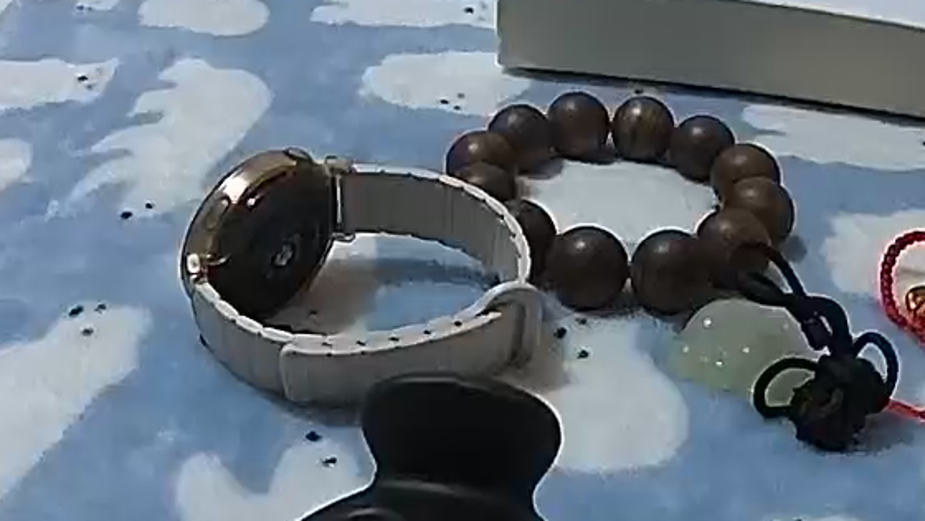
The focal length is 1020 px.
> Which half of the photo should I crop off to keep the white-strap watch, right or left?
Right.
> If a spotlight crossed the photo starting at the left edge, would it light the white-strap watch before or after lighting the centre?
Before.
